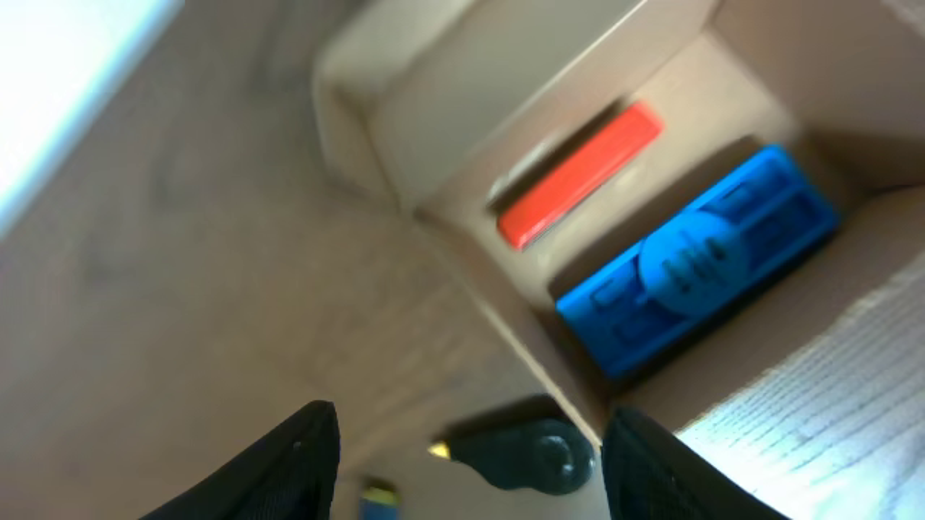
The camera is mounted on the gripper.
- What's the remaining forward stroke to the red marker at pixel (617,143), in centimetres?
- 17.3 centimetres.
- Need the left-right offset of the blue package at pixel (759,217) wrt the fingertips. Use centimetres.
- Right 14.9 centimetres.
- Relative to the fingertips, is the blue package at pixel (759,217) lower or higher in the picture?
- Higher.
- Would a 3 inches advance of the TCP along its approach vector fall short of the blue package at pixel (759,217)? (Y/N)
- Y.
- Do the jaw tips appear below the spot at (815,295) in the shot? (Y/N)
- Y.
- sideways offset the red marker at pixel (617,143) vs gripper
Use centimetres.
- Right 7.9 centimetres.
